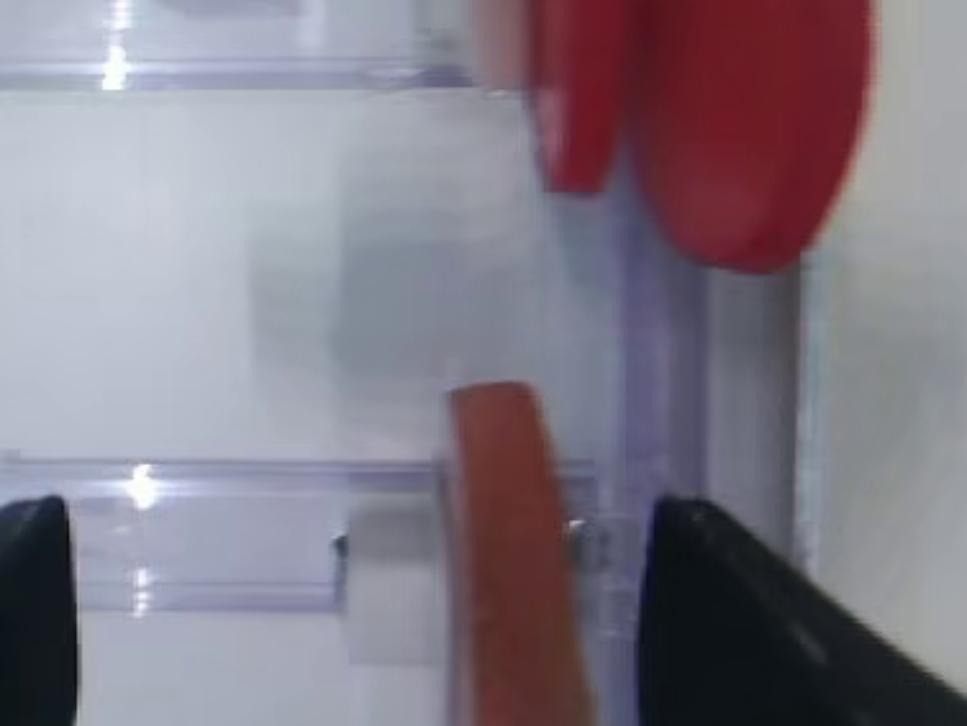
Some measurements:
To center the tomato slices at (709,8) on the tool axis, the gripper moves 5 cm to the right and 4 cm up.
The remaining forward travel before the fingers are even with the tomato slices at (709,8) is 9 cm.
